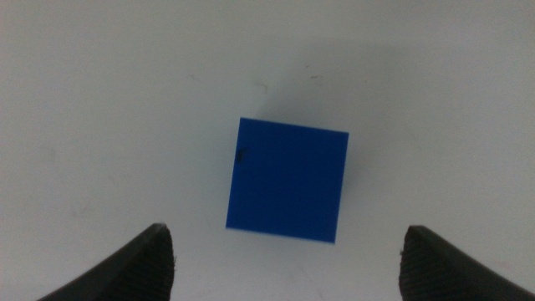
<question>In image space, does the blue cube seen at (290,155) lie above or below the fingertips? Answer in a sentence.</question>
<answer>In the 2D image, the blue cube seen at (290,155) is above the fingertips.</answer>
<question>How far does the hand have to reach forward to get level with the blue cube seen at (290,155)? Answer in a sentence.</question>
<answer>In the pointing direction, the distance still to close between the jaws and the blue cube seen at (290,155) is 6.0 cm.</answer>
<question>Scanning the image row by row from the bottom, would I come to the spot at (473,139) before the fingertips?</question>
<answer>No.</answer>
